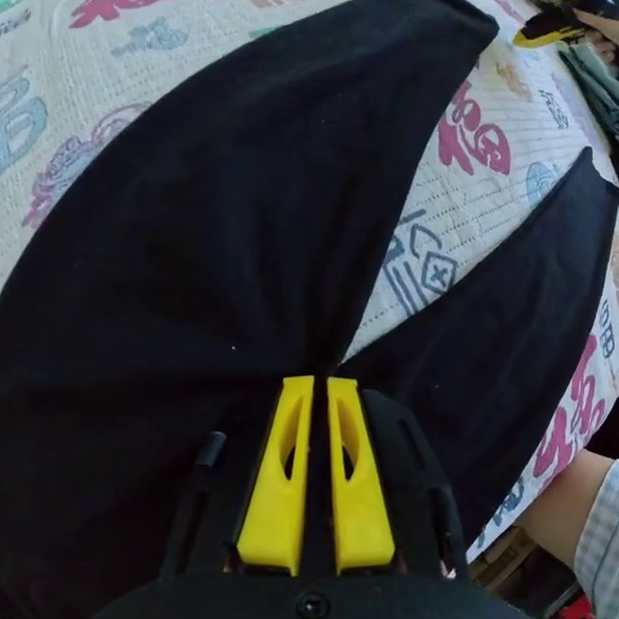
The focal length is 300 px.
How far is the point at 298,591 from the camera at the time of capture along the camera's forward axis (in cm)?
3.8

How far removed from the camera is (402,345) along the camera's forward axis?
15.1 cm

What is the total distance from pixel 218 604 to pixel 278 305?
0.117m

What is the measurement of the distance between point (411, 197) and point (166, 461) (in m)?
0.191

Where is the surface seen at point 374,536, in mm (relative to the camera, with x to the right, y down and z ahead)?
(15, 51, 54)

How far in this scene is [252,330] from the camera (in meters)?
0.132

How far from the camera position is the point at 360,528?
0.056 m

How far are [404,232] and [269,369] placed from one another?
0.104m

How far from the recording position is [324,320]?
0.465ft

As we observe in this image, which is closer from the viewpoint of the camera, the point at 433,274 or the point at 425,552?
the point at 425,552

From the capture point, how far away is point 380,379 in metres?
0.144

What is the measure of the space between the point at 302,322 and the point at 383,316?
4.3 centimetres

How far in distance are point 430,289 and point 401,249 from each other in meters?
0.027

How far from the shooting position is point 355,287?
5.78 inches

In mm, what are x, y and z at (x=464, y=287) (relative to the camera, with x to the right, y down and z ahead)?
(94, -16, 168)

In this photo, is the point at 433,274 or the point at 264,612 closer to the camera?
the point at 264,612

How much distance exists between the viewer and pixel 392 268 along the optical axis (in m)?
0.154

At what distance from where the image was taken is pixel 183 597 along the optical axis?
3.5cm

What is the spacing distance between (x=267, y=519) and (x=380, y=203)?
6.25 inches

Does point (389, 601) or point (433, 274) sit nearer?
point (389, 601)

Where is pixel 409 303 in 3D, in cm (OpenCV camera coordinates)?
(5.3, -0.4, 15.5)
